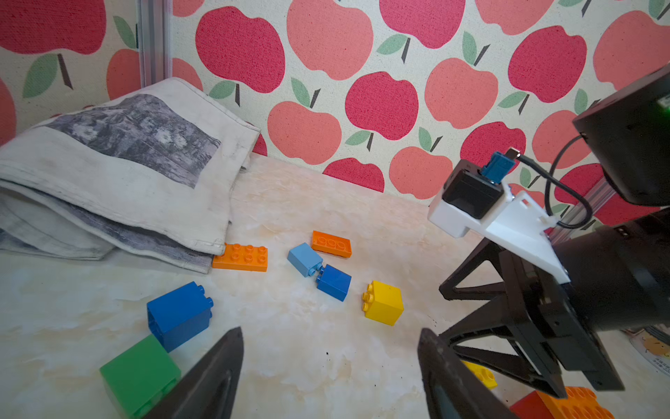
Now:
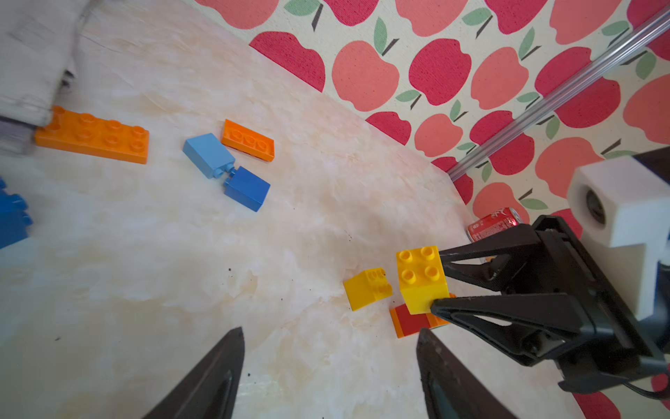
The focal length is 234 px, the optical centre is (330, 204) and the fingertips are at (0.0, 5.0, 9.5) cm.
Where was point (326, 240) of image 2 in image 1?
[409, 325]
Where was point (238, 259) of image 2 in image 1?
[332, 344]
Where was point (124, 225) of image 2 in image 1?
[256, 316]
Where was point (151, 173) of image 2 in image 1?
[269, 277]
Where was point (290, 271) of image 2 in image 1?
[379, 357]
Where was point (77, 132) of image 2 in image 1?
[232, 256]
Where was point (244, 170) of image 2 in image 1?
[330, 267]
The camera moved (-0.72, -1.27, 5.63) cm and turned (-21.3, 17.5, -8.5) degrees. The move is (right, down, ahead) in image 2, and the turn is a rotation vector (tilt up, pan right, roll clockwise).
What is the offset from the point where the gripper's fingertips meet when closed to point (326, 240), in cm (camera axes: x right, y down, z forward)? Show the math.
Same point in image 1: (409, 325)
Lens distortion: small, but non-square pixels can throw off triangulation
Depth by eye ~ 30.3 cm
Right of the camera ~ -0.6 cm
Down from the camera ~ 4.2 cm
Offset = (right, down, depth) - fingertips = (-0.6, 4.2, 30.3) - (0.0, 5.0, 9.5) = (-0.6, -0.8, 20.8) cm
Would the fingertips close on that exact spot? no
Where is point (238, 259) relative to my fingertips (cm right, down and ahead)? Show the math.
Same point in image 1: (332, 344)
Lens distortion: small, but non-square pixels can throw off triangulation
Depth by eye ~ 21.8 cm
Right of the camera ~ -8.6 cm
Down from the camera ~ 4.8 cm
Offset = (right, down, depth) - fingertips = (-8.6, 4.8, 21.8) - (0.0, 5.0, 9.5) = (-8.6, -0.2, 12.3) cm
Would the fingertips close on that exact spot? no
